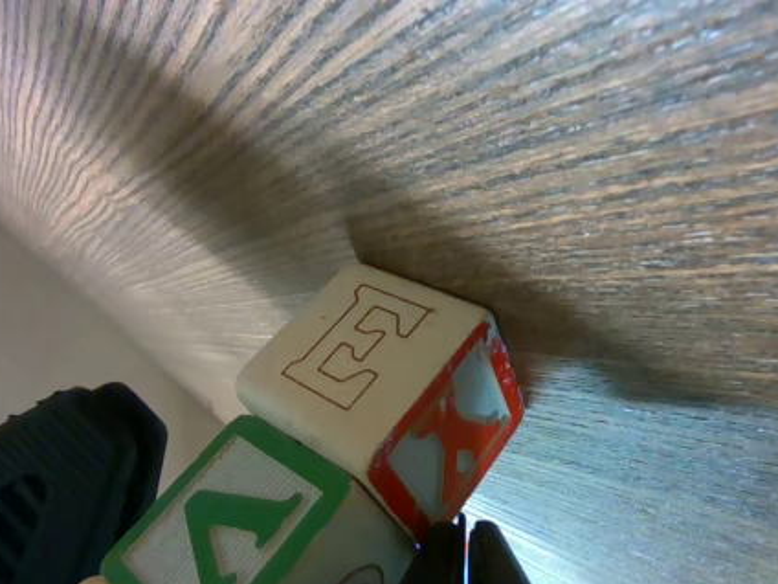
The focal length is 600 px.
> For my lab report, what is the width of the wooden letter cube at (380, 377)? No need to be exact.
4 centimeters.
